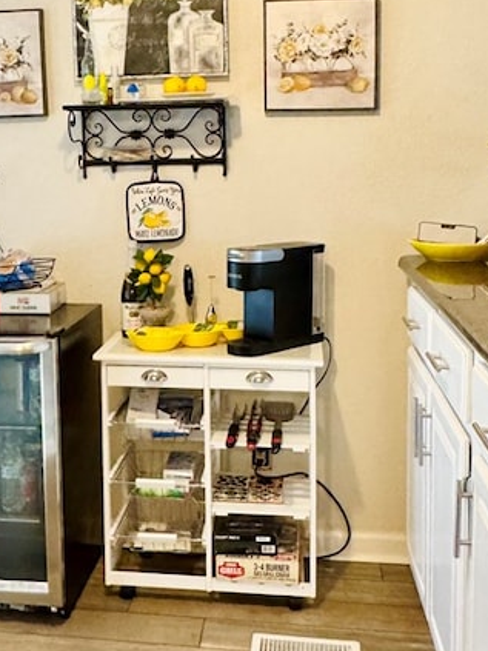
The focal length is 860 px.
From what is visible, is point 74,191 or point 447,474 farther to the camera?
point 74,191

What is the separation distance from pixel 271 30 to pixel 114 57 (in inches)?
21.0

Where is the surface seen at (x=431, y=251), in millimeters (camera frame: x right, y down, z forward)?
(562, -228, 2662)

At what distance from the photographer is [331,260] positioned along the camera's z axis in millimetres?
2939

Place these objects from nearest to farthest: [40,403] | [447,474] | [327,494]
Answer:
[447,474] → [40,403] → [327,494]

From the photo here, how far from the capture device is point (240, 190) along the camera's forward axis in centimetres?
291

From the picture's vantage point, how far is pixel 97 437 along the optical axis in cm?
298

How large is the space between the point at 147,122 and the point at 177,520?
1374 mm

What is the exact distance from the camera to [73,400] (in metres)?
2.72

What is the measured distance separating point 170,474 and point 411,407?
2.57ft

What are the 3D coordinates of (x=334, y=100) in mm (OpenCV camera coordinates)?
(298, -738, 2809)

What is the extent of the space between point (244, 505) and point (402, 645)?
572 millimetres

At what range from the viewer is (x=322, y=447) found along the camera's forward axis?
3082 mm

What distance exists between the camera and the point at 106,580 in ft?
9.13

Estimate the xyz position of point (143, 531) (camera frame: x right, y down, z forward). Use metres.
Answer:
(-0.33, 0.65, 2.83)

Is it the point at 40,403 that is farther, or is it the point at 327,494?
the point at 327,494

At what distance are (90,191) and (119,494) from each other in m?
1.03

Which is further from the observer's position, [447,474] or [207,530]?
[207,530]

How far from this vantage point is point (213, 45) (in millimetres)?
2788

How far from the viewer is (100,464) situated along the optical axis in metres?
2.98

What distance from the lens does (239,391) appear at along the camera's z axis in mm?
3029

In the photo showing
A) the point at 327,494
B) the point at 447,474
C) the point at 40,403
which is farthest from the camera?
the point at 327,494

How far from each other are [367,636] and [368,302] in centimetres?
102
